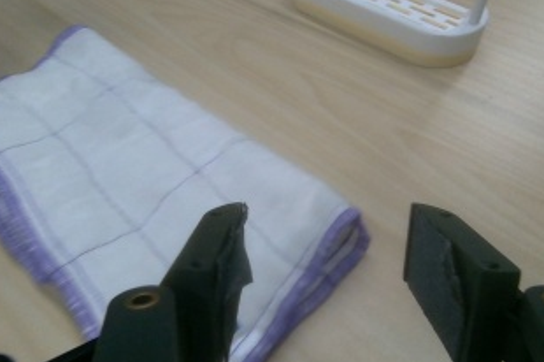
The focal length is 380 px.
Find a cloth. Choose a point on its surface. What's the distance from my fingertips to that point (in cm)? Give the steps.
Where the fingertips would meet: pixel (320, 228), depth ≈ 11.2 cm
Cloth: pixel (100, 162), depth ≈ 21.6 cm
Ahead = object depth - fingertip depth = 21.6 - 11.2 = 10.4 cm
Right of the fingertips ≈ -11.7 cm
Down from the fingertips ≈ -3.1 cm
Total distance = sqrt(ahead^2 + right^2 + down^2) = sqrt(10.4^2 + (-11.7)^2 + (-3.1)^2) = 16.0 cm
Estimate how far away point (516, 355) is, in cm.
6.9
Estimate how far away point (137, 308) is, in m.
0.064
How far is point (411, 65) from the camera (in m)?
0.274
